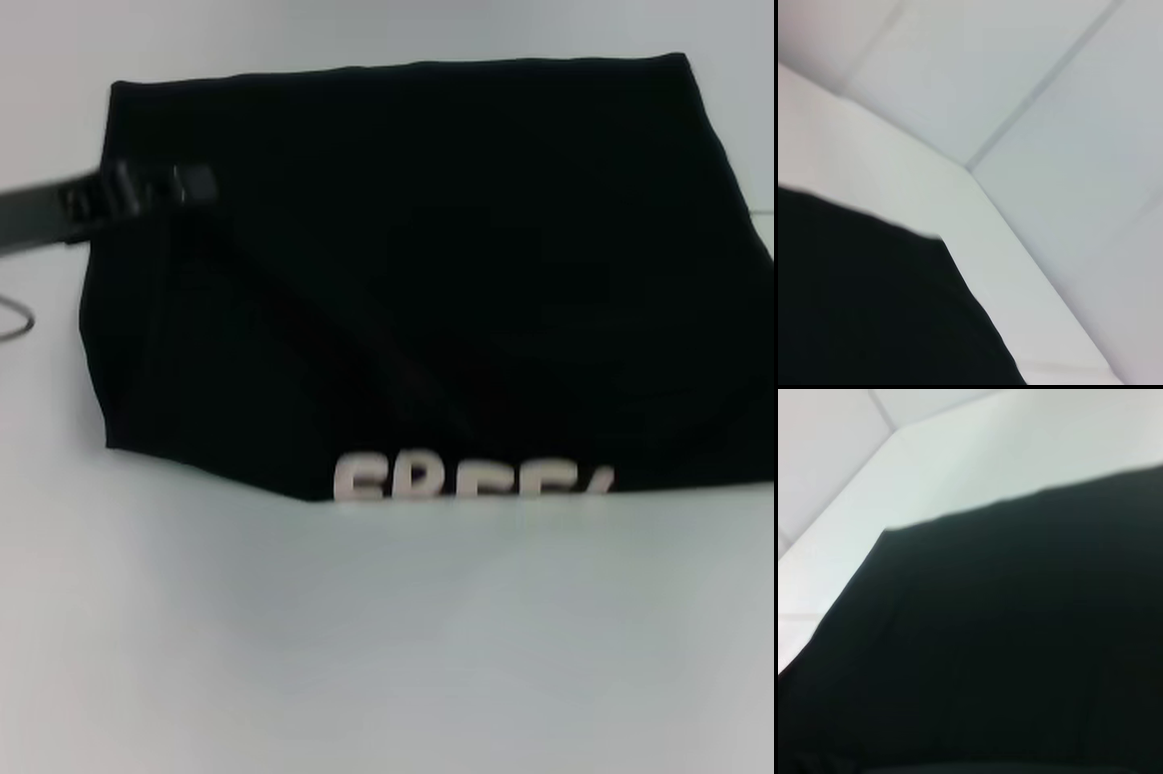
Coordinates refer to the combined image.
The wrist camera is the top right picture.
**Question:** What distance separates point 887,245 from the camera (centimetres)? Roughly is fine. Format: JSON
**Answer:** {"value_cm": 60}

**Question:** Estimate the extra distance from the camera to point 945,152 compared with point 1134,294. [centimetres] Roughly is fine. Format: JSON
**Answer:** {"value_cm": 21}

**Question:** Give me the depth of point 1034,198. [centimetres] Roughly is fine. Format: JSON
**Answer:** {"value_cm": 109}

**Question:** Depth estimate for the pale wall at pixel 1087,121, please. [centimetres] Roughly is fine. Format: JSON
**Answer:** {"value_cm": 106}

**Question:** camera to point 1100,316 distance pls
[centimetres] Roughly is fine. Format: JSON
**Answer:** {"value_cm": 93}

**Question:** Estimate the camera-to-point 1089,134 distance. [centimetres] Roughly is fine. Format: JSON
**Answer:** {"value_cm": 105}

